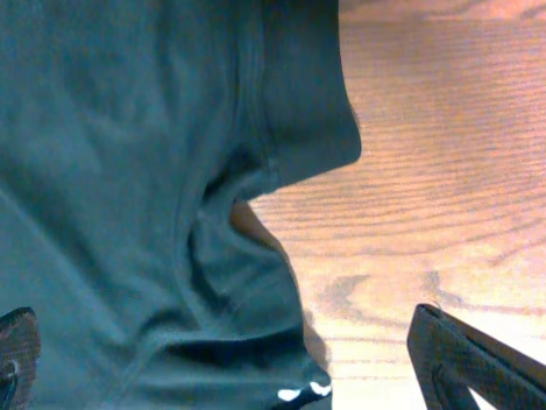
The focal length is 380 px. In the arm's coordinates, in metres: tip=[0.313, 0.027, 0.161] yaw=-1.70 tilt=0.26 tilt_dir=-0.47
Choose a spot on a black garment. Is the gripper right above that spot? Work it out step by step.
Black garment: at (75, 118)
Where the gripper would land: (199, 203)
Gap right in the picture ≈ -0.080 m
Gap up in the picture ≈ 0.058 m
Picture right, in the arm's axes = (cos(yaw), sin(yaw)) = (cos(-1.70), sin(-1.70)) = (-0.129, -0.992)
Picture up, in the arm's axes = (-sin(yaw), cos(yaw)) = (0.992, -0.129)
Move = gap right * picture right + gap up * picture up = -0.080 * (-0.129, -0.992) + 0.058 * (0.992, -0.129) = (0.068, 0.072) m
Goal = tip + move = (0.313, 0.027) + (0.068, 0.072) = (0.381, 0.099) m
Distance to move = sqrt(0.068^2 + 0.072^2) = 0.099 m
Lined up (within 0.02 m)? 0.099 >= 0.02, so no
